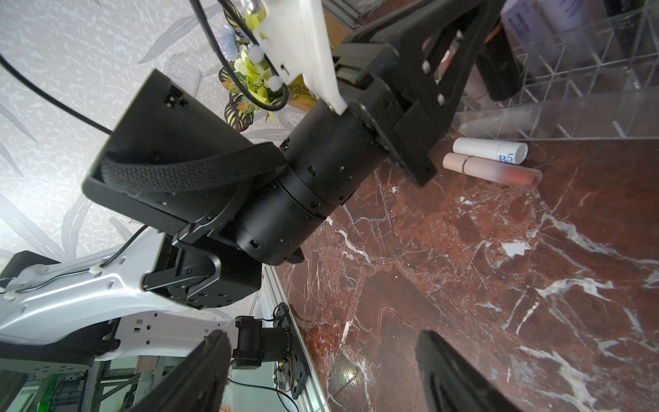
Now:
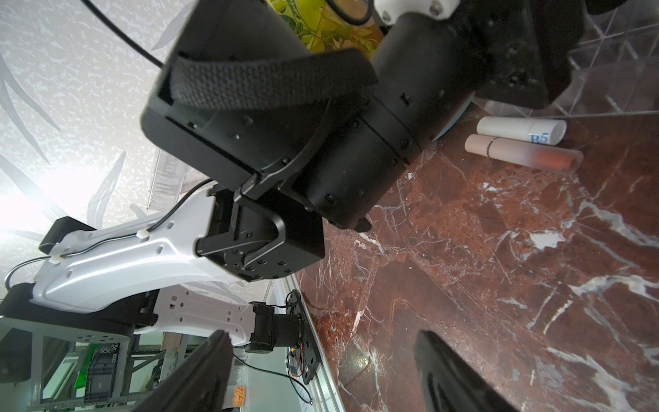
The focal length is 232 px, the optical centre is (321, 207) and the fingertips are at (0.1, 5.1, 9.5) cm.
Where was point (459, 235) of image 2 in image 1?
[440, 245]
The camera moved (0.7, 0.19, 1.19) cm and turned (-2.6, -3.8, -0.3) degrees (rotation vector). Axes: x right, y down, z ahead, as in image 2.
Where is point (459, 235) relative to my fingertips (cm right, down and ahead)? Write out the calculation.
Same point in image 1: (440, 245)
Lens distortion: small
Corrected for the turn = (440, 245) rotated by (2.6, 3.8, 0.3) degrees = (459, 236)
Parallax in y = 236 - 235 = 1 px, too small to triangulate
Depth ~ 25.7 cm
Right of the camera = (x - centre x) * depth / focal length = (459 - 321) * 25.7 / 232 = 15.3 cm
Down from the camera = (y - centre y) * depth / focal length = (235 - 207) * 25.7 / 232 = 3.1 cm
From the fingertips = (right, down, depth) - fingertips = (15.3, 3.1, 25.7) - (0.1, 5.1, 9.5) = (15.2, -2.0, 16.2) cm
If I closed now, would that point be between the fingertips? no
